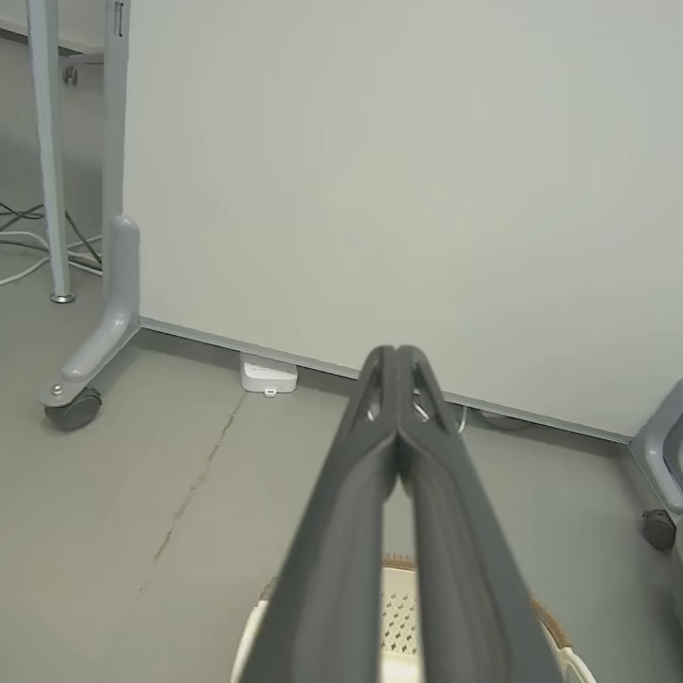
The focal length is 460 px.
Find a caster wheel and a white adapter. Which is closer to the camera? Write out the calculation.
Caster wheel: at (70, 415), depth ≈ 60.7 cm
White adapter: at (268, 376), depth ≈ 78.8 cm
Compare the depths: 60.7 < 78.8
Closer: caster wheel
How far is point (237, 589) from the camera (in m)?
0.522
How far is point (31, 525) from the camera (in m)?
0.508
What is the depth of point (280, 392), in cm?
80.2
